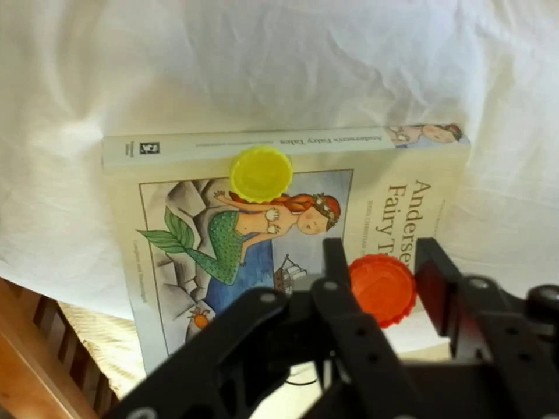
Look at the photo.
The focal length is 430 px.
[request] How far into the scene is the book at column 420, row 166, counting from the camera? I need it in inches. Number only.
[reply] 9.6
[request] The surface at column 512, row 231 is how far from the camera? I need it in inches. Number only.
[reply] 12.4
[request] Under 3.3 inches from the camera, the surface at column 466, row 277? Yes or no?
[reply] no
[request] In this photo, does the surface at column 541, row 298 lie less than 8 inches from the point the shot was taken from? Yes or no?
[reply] yes
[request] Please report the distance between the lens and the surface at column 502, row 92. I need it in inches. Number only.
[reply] 10.4
